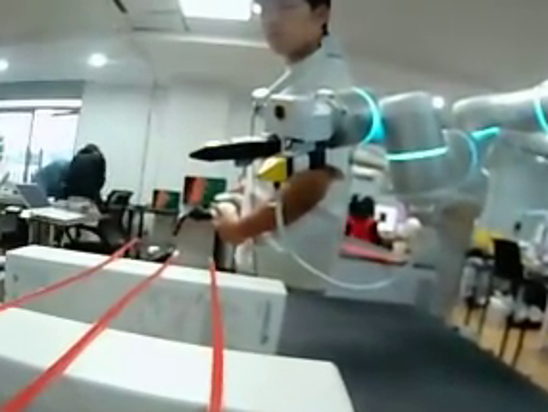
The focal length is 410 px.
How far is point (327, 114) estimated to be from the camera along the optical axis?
23.68 inches

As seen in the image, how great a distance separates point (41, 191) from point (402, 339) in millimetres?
2590

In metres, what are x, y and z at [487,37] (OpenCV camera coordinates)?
(1.918, -1.504, 3.035)

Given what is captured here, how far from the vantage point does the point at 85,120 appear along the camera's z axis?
4.985 meters

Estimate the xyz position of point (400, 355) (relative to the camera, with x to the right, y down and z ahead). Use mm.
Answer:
(189, 209, 542)

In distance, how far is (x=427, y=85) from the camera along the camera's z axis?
446.8 cm

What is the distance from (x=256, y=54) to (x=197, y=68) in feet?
2.882

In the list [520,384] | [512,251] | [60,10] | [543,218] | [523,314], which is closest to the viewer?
[520,384]

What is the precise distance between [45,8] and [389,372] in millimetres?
3936

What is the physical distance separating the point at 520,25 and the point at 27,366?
3.652m

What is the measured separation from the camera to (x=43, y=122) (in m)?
4.950

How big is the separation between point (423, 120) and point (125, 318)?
0.498 metres

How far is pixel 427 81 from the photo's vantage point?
4.377 metres

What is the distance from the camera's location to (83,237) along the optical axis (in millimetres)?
3027

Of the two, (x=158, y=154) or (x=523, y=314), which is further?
(x=158, y=154)

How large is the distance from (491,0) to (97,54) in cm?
395.7

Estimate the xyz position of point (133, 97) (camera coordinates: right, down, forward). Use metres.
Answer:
(-1.805, -1.469, 5.028)

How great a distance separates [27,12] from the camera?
3.033 metres

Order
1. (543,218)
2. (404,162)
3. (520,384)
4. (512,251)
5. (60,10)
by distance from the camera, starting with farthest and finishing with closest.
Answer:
(543,218) → (60,10) → (512,251) → (404,162) → (520,384)

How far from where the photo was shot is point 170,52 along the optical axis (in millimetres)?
4082

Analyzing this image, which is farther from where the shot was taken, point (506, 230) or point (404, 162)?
point (506, 230)

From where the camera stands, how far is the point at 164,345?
18.3cm
